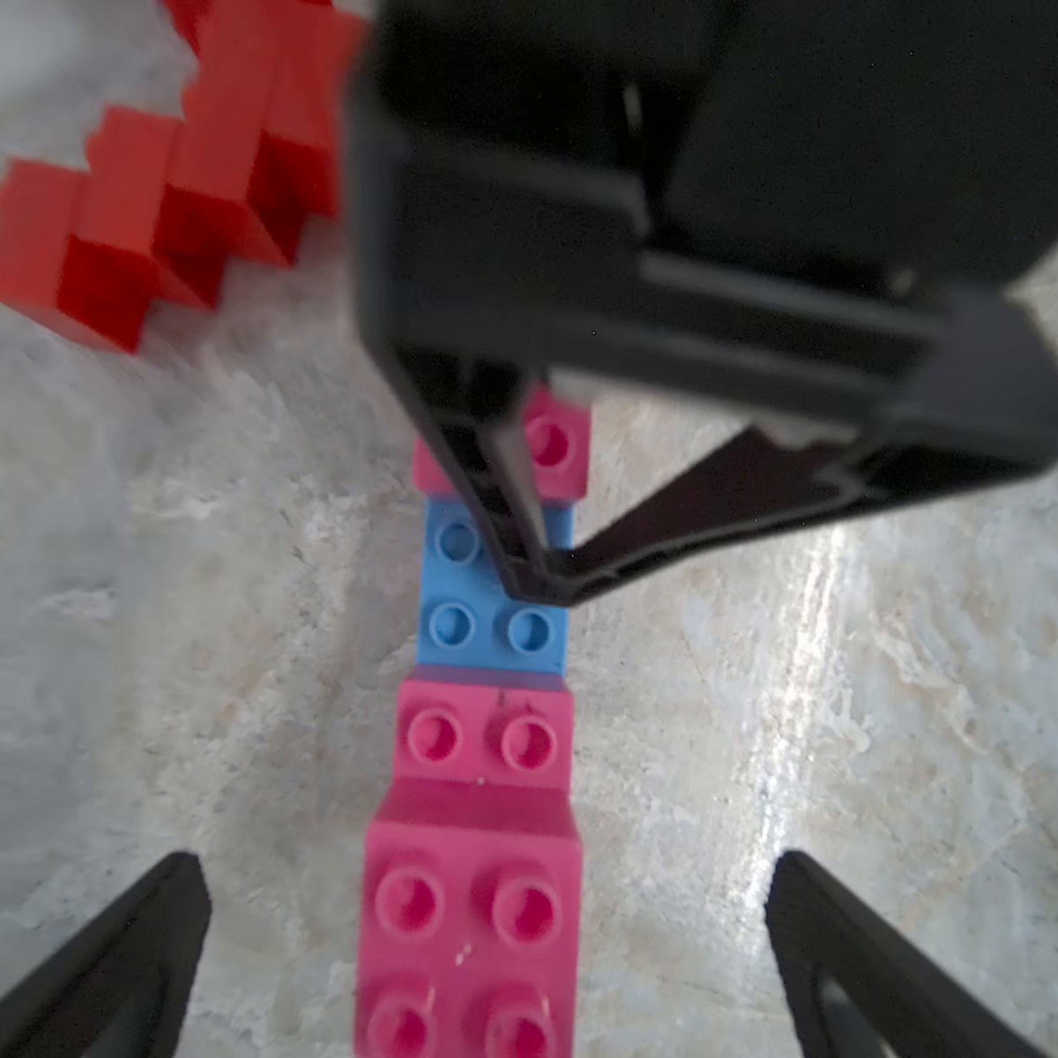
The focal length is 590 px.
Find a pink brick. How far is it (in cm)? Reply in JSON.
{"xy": [474, 853], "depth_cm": 8.6}
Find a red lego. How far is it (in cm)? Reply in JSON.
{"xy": [45, 273], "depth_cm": 13.8}
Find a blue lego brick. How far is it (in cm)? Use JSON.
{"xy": [480, 629], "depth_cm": 12.2}
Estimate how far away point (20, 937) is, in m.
0.163
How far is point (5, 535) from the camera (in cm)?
16.8
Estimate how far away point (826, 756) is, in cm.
15.8
